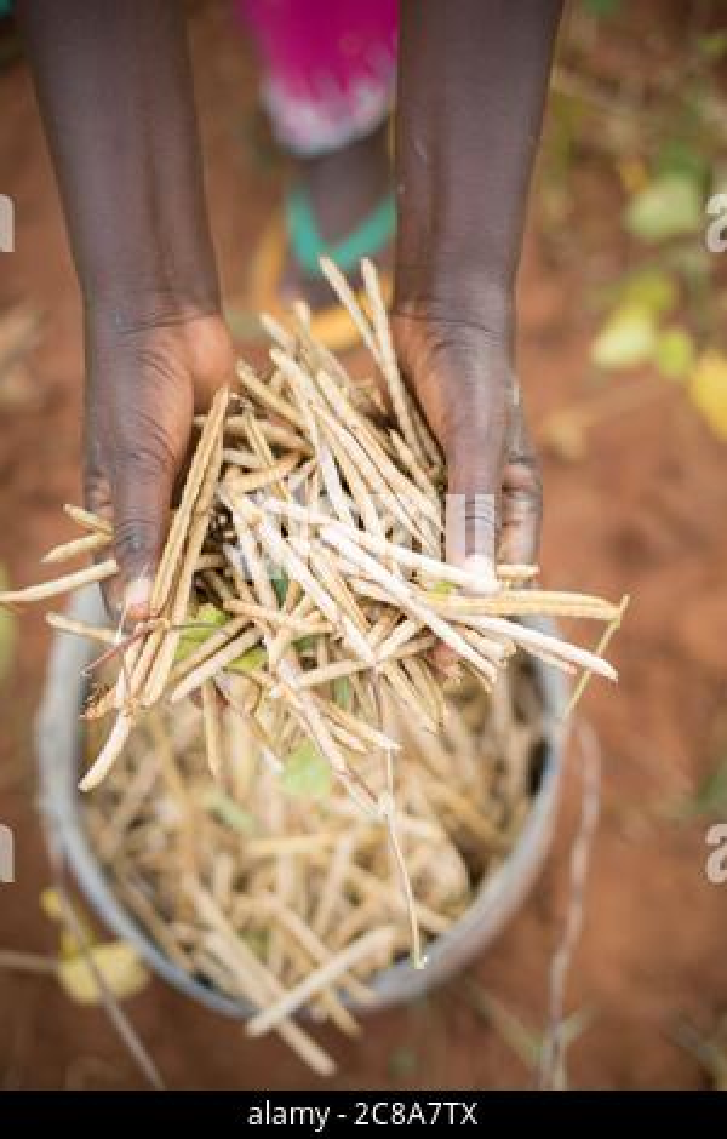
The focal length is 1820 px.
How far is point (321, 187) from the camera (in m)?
1.421
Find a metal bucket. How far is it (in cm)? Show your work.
Location: (124, 926)
Opposite edges: (42, 786), (527, 888)
Span in pixels = √((527 - 42)² + (888 - 786)²) = 496 px
Actual span ≈ 29.2 cm
Depth = focal length · actual span / span in pixels = 1820 · 29.2 / 496 = 107.1 cm
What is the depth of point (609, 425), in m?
1.380
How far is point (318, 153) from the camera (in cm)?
140.7
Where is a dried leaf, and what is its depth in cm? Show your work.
Location: (110, 968)
Opposite edges: (59, 980), (144, 968)
Span in pixels = √((144 - 59)² + (980 - 968)²) = 86 px
Actual span ≈ 5.3 cm
Depth = focal length · actual span / span in pixels = 1820 · 5.3 / 86 = 112.2 cm
